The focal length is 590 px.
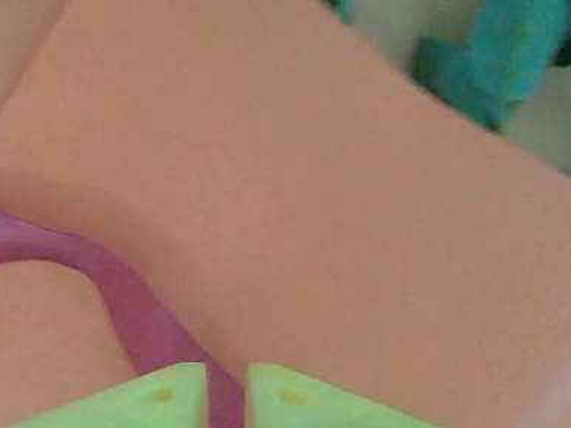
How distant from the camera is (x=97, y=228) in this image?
15.3 cm

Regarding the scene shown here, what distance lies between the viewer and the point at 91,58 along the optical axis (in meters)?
0.139

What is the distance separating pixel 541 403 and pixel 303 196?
5.04 inches

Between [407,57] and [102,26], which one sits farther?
[407,57]

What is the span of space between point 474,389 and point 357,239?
7.1 centimetres

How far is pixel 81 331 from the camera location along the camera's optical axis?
15.7 centimetres

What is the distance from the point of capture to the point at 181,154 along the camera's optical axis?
16.3 centimetres

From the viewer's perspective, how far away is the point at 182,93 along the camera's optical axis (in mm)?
157

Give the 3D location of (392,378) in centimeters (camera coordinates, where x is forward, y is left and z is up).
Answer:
(20.1, -3.6, -5.5)

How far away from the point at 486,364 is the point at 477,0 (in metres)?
0.133

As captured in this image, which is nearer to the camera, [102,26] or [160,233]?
[102,26]

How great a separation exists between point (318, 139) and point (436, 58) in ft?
0.205

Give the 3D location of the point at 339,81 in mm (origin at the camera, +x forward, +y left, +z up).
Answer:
(187, -17, 42)

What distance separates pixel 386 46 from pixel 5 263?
5.92 inches

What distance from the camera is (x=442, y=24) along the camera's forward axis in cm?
22.3

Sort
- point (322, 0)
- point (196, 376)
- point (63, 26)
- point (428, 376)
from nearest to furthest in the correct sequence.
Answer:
point (196, 376) < point (63, 26) < point (322, 0) < point (428, 376)

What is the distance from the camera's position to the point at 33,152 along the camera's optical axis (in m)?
0.139

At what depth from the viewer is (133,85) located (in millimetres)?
147

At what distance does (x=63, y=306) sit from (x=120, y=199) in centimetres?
3.3

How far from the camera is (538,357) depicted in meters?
0.223

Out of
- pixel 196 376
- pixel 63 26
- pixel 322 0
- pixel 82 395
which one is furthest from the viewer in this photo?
pixel 322 0

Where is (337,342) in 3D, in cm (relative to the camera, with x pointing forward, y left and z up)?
(19.4, -1.7, -4.2)

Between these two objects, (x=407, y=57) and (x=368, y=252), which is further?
(x=407, y=57)
